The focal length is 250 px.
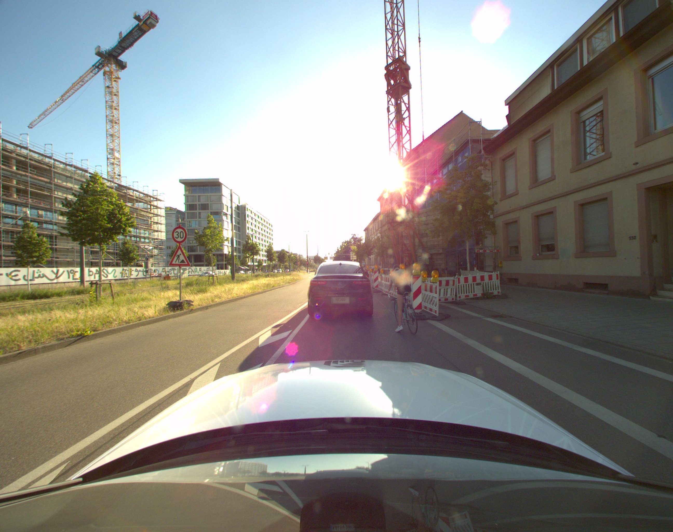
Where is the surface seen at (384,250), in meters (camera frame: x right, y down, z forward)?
(5.21, -1.68, 30.68)

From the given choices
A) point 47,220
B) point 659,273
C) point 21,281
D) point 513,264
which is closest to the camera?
point 659,273

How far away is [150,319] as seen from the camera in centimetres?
694

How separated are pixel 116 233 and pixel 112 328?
7.44 m

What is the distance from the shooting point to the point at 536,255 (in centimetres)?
1254

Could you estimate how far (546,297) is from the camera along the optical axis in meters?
9.78

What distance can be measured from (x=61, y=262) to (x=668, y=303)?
6636cm

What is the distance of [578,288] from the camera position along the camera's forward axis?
10.5 m

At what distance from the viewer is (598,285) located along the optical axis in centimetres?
989

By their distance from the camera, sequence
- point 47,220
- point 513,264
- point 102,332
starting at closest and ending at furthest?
1. point 102,332
2. point 513,264
3. point 47,220

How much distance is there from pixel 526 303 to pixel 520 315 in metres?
2.08

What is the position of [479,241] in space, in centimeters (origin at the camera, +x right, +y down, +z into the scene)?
(989, -159, 1804)

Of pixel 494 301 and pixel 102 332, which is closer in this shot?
pixel 102 332

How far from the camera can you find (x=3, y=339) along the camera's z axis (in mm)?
5113

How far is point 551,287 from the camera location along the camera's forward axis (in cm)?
1177

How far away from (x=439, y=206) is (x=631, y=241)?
6485 mm

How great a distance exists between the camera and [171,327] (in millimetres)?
6458

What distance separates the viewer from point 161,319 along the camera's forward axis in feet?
23.7

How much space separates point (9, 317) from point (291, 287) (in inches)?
511

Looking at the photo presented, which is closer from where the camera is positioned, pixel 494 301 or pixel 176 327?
pixel 176 327

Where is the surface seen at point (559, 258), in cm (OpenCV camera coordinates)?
(980, -28, 1132)

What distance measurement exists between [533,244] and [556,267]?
5.59 ft

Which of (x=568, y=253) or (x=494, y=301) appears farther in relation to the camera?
(x=568, y=253)
